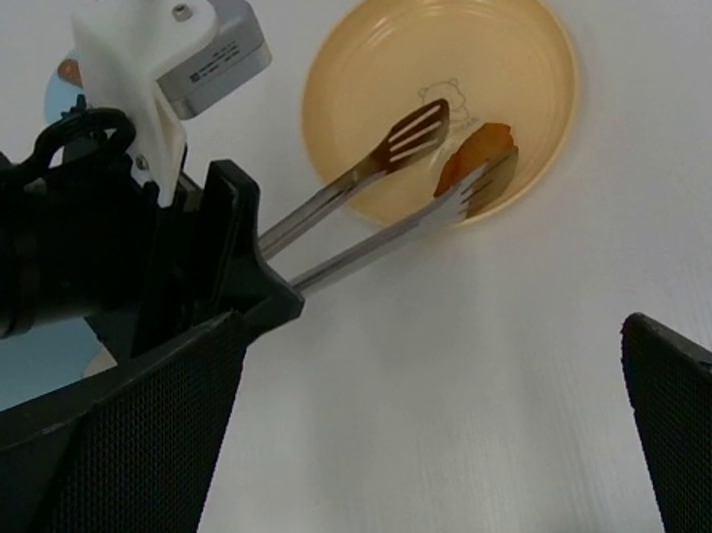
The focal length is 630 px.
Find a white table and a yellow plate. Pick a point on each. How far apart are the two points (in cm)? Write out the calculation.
White table: at (700, 85), depth ≈ 41.7 cm
Yellow plate: at (396, 37), depth ≈ 47.5 cm
Gap across the image ≈ 21.3 cm
Depth gap = 47.5 - 41.7 = 5.8 cm
Straight-line distance = sqrt(gap across the image^2 + depth gap^2) = sqrt(21.3^2 + 5.8^2) = 22.1 cm
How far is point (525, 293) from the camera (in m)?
0.41
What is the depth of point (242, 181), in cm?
23.3
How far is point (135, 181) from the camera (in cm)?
23.3
